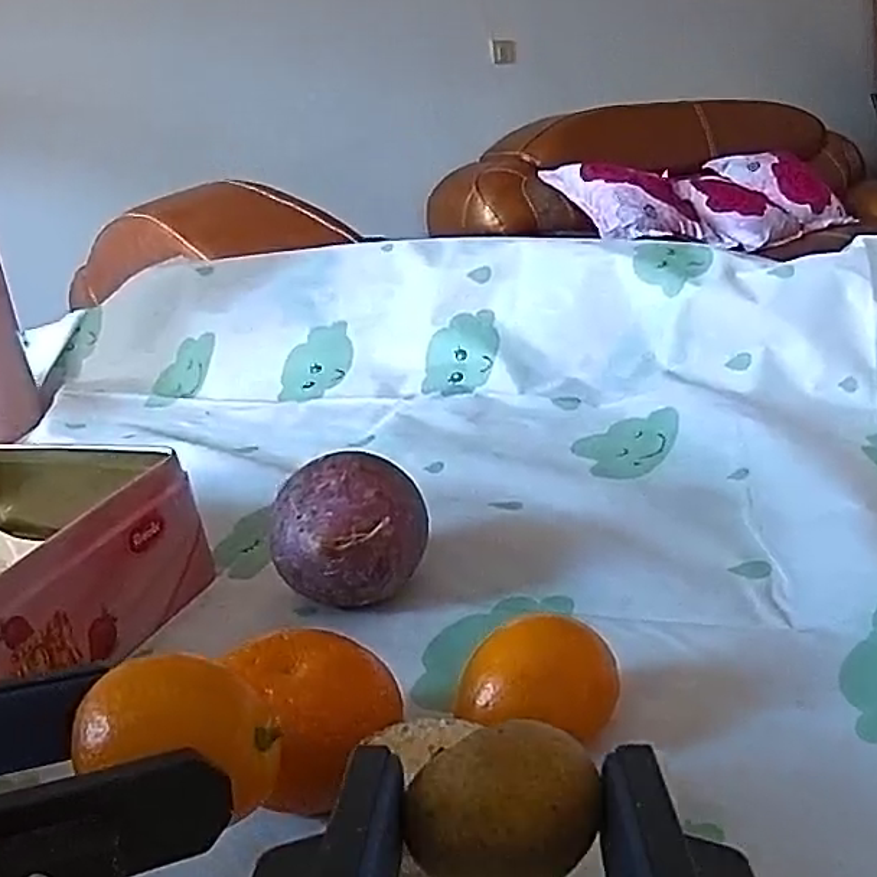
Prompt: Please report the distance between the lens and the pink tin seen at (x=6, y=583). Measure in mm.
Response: 228

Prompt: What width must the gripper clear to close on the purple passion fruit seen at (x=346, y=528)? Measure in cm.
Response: 4.9

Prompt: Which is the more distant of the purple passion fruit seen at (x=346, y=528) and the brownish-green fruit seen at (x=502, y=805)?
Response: purple passion fruit

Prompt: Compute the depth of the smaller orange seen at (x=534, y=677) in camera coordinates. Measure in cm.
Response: 19.8

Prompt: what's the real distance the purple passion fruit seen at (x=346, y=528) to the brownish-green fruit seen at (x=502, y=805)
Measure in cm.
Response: 15.9

